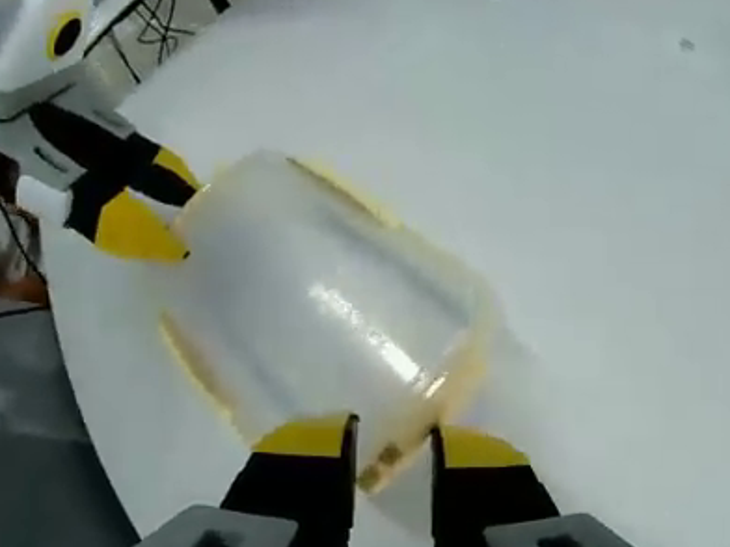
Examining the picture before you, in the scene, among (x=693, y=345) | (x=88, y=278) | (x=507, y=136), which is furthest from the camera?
(x=88, y=278)

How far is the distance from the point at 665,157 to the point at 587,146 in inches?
2.31

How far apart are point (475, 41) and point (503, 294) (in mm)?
246

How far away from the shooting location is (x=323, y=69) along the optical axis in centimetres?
35.7

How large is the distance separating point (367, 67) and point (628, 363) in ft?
1.061

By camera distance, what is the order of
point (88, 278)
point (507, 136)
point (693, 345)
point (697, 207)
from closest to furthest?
point (693, 345) < point (697, 207) < point (507, 136) < point (88, 278)

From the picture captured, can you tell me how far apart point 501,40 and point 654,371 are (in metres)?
0.299

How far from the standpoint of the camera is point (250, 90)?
15.31 inches

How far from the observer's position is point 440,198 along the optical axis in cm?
24.6

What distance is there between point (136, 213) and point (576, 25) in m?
0.388

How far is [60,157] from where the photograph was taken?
149 millimetres

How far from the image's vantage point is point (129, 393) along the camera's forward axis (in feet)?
0.870

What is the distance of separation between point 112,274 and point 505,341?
0.354 meters

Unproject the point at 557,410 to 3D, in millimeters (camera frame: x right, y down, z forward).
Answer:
(94, 69, 170)

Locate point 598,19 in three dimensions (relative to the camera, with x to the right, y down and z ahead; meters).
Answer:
(0.226, -0.245, 0.274)

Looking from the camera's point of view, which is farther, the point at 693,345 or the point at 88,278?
the point at 88,278

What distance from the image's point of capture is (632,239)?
0.624ft

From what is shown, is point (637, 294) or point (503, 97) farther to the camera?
point (503, 97)

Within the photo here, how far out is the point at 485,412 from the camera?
183 millimetres

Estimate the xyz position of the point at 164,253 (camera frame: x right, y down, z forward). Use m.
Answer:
(-0.096, -0.008, 0.172)

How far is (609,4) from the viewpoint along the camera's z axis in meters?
0.280

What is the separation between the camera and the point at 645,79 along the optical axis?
9.05 inches

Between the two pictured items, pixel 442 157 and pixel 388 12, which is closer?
pixel 442 157
